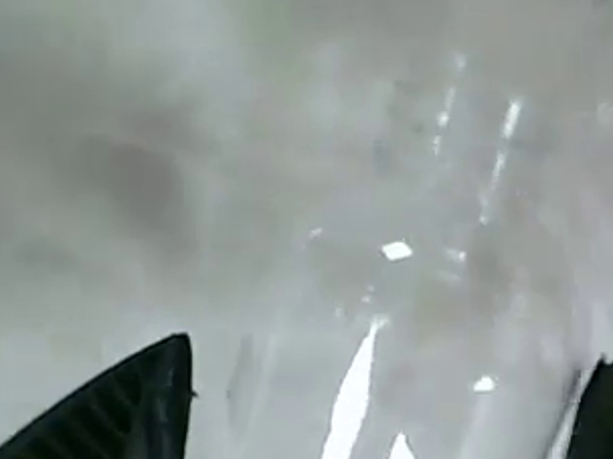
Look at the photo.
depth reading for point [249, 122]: 0.142 m
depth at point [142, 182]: 0.143 m
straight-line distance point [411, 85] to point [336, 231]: 0.026 m
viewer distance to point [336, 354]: 0.156 m
